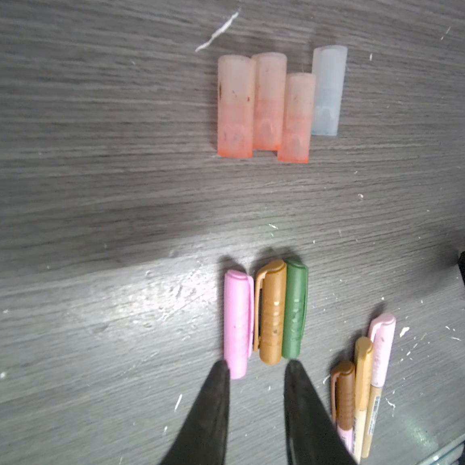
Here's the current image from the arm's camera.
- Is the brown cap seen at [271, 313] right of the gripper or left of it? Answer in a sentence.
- That's right.
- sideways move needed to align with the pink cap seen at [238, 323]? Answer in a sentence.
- That's 0.7 centimetres to the left.
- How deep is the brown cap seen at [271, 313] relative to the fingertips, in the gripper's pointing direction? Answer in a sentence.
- The brown cap seen at [271, 313] is 5.0 centimetres ahead.
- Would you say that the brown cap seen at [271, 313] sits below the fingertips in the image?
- No.
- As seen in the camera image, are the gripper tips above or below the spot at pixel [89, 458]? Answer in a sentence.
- In the camera image, the gripper tips are above the spot at pixel [89, 458].
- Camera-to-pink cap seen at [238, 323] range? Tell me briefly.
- Around 14.0 centimetres.
